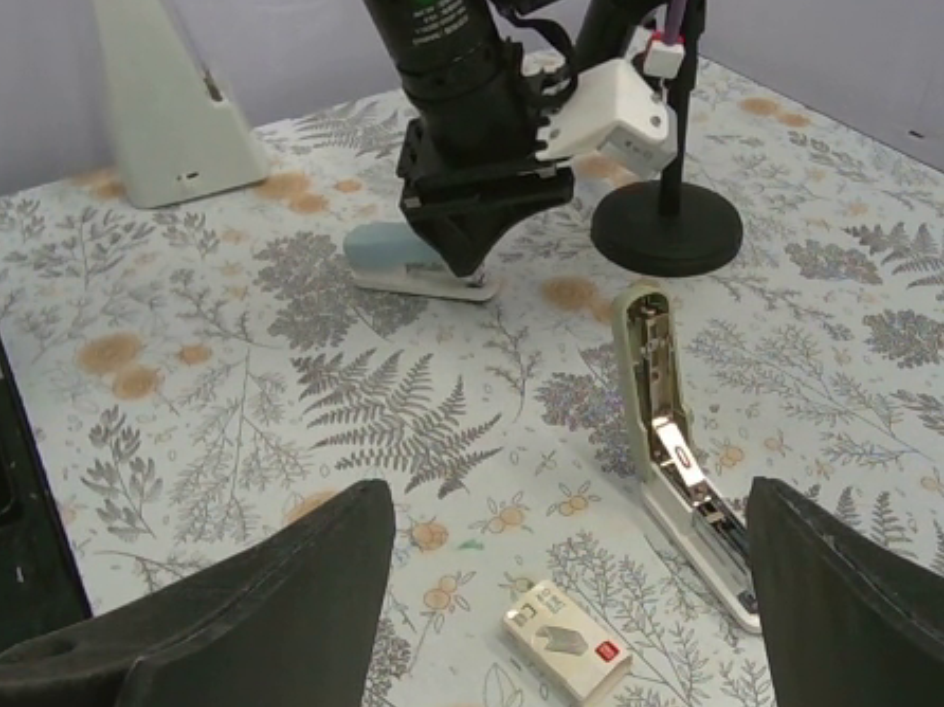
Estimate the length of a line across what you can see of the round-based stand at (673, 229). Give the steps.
Physical span: about 11.1 cm
Endpoints: (591, 229), (741, 229)
Apparent span = 741 - 591 = 150 px
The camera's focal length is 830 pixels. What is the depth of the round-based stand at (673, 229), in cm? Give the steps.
Depth = focal length * physical span / apparent span = 830 * 11.1 / 150 = 61.4 cm
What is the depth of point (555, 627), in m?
0.371
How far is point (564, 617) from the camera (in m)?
0.375
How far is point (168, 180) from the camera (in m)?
0.653
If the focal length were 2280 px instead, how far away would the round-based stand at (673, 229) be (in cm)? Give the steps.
Depth = focal length * physical span / apparent span = 2280 * 11.1 / 150 = 168.7 cm
